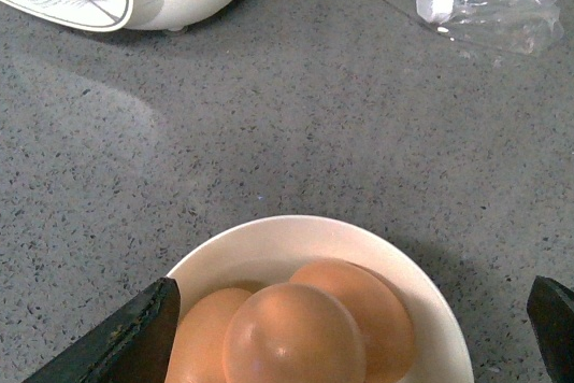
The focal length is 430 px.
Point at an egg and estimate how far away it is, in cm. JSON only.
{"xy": [295, 351], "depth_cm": 11.1}
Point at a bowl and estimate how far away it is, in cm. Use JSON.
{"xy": [271, 247], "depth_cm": 17.6}
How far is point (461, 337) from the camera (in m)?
0.15
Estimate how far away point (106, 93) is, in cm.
26.9
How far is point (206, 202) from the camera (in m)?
0.23
